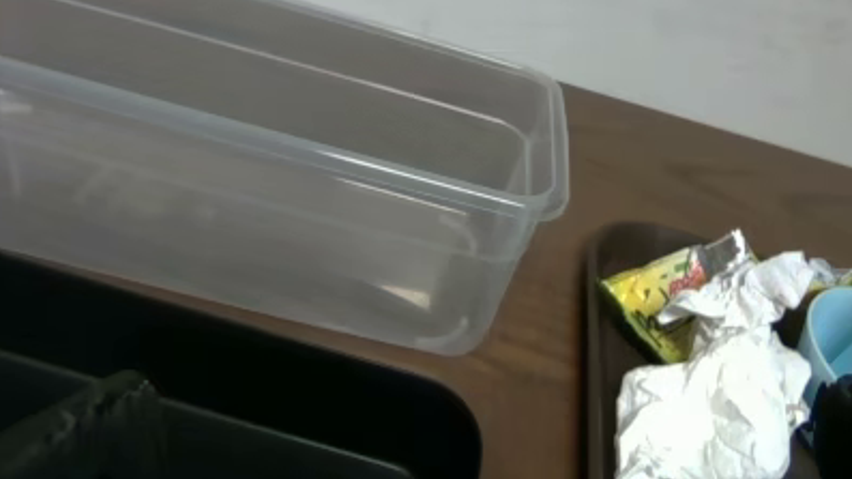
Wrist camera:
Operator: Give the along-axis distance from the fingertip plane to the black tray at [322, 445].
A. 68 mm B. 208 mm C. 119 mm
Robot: C
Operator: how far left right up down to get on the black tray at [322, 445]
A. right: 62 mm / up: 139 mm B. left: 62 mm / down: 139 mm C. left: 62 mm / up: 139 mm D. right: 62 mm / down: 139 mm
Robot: B
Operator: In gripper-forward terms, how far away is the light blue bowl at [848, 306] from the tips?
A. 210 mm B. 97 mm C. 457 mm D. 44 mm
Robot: A
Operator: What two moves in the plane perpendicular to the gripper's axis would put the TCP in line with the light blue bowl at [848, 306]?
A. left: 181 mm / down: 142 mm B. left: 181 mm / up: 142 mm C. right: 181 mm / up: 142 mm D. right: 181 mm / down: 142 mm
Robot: D
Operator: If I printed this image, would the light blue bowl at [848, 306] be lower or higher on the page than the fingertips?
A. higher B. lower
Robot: A
